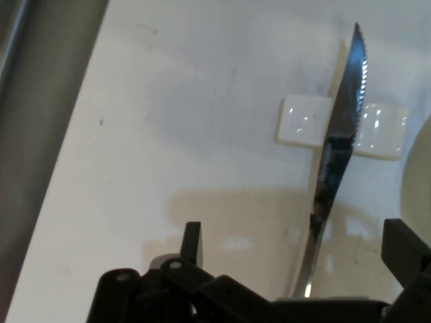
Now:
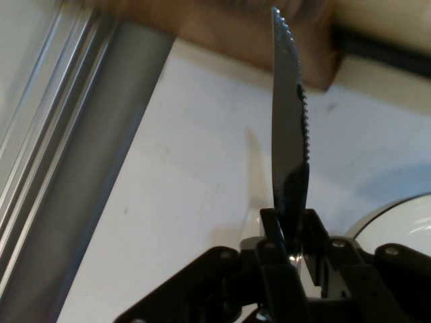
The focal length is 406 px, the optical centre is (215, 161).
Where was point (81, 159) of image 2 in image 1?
[31, 67]
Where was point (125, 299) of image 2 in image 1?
[112, 241]
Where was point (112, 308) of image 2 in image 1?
[95, 255]
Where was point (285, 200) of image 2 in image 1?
moved
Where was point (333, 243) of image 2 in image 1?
on the gripper
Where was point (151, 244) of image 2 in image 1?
[142, 164]
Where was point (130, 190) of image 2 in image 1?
[106, 95]
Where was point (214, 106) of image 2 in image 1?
out of view
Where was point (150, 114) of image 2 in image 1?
out of view
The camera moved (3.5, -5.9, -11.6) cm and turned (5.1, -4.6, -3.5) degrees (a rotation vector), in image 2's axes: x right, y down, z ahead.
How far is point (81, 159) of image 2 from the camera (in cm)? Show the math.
Match in image 1: (31, 67)
Lens distortion: small
Without the rotation = (31, 67) rotated by (-5.1, 4.6, 3.5) degrees = (76, 97)
Disparity in y = 97 - 159 = -62 px
Pixels from centre = 97 - 161 = -64 px
Depth = (focal length * move down - pixels from centre * move ahead) / disparity = (406 * (-5.9) - (-64) * (-11.6)) / (-62) = (-2395.4 - 742.4) / (-62) = -3137.8 / (-62) = 50.6 cm
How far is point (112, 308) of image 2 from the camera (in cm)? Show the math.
Match in image 1: (95, 255)
Lens distortion: small
Without the rotation = (95, 255) rotated by (-5.1, 4.6, 3.5) degrees = (121, 285)
Disparity in y = 285 - 308 = -23 px
Pixels from centre = 285 - 161 = 124 px
Depth = (focal length * move down - pixels from centre * move ahead) / disparity = (406 * (-5.9) - 124 * (-11.6)) / (-23) = (-2395.4 - (-1438.4)) / (-23) = -957 / (-23) = 41.6 cm
